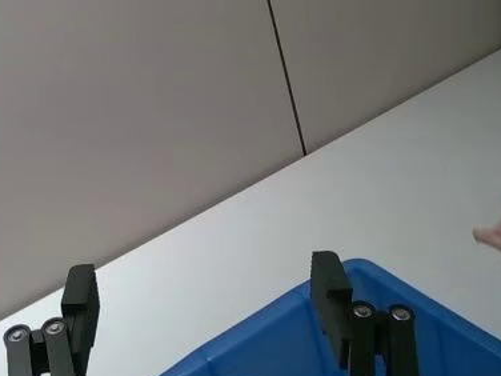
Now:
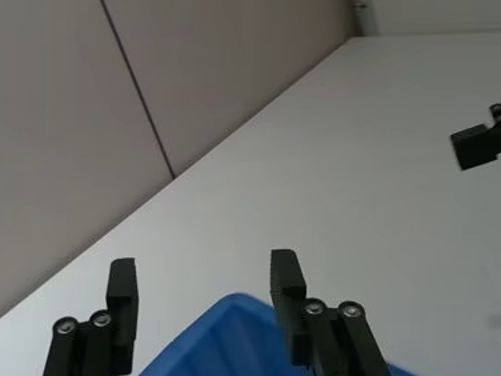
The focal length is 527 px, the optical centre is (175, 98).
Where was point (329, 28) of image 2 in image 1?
[493, 28]
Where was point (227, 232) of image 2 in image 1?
[353, 210]
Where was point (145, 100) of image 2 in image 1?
[290, 75]
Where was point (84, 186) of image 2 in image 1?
[222, 145]
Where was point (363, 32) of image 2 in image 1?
out of view
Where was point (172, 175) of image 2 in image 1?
[304, 151]
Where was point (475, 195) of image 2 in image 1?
out of view
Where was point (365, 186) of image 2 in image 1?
out of view
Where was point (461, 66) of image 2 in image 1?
out of view
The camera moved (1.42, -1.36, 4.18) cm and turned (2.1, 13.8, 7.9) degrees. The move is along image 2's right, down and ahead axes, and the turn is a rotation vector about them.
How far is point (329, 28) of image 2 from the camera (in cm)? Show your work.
Same point in image 1: (493, 28)
Lens distortion: small
Corrected for the turn = (493, 28) rotated by (-2.1, -13.8, -7.9) degrees = (329, 23)
Parallax in y = 23 - 28 = -5 px, too small to triangulate
Depth: about 83.0 cm
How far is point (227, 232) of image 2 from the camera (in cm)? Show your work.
Same point in image 1: (353, 210)
Lens distortion: small
Corrected for the turn = (353, 210) rotated by (-2.1, -13.8, -7.9) degrees = (235, 208)
Parallax in y = 208 - 232 = -24 px
Pixels from centre = 208 - 98 = 110 px
Depth = (focal length * move down - pixels from centre * move ahead) / parallax = (527 * (-1.36) - 110 * 4.18) / (-24) = (-716.72 - 459.8) / (-24) = -1176.52 / (-24) = 49.0 cm
